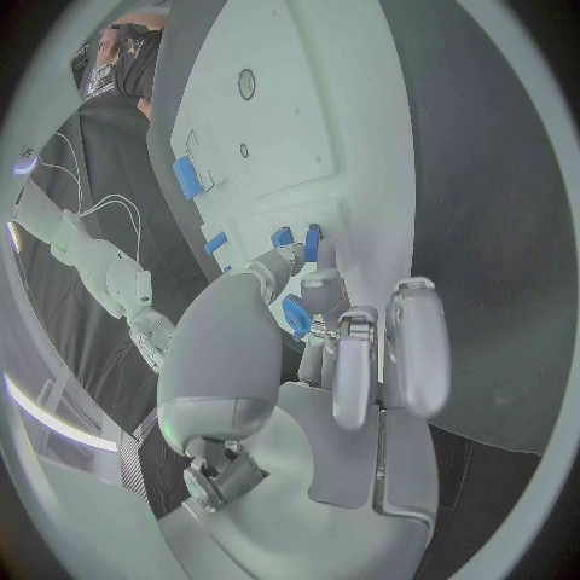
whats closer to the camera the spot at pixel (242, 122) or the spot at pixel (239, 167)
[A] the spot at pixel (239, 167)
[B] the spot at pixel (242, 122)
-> B
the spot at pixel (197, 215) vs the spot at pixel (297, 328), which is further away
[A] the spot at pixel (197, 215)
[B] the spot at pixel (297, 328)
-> A
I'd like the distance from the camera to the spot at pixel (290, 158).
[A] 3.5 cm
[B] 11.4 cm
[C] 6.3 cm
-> B
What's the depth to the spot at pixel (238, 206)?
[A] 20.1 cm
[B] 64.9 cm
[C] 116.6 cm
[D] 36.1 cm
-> A
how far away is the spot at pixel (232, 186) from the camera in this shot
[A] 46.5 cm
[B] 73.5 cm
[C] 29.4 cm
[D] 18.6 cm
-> D
